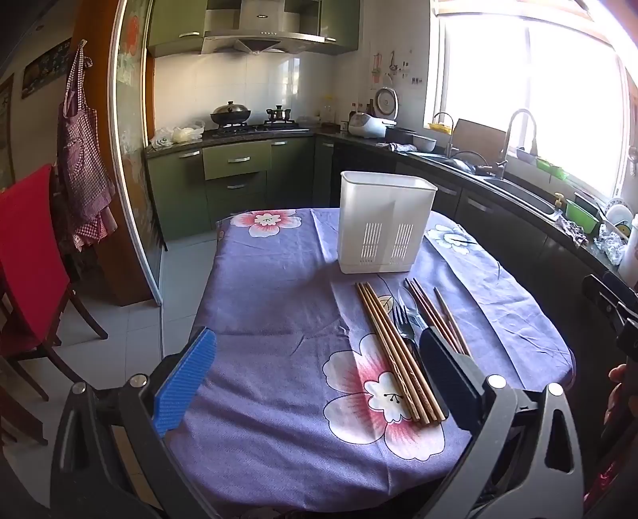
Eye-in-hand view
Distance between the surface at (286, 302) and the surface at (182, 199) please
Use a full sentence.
The actual distance between the surface at (286, 302) and the surface at (182, 199) is close to 158.8 cm.
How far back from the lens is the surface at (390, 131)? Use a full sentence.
From where the picture was taken, the surface at (390, 131) is about 133.6 cm away.
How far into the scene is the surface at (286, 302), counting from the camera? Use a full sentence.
The picture puts the surface at (286, 302) at a depth of 34.8 cm.
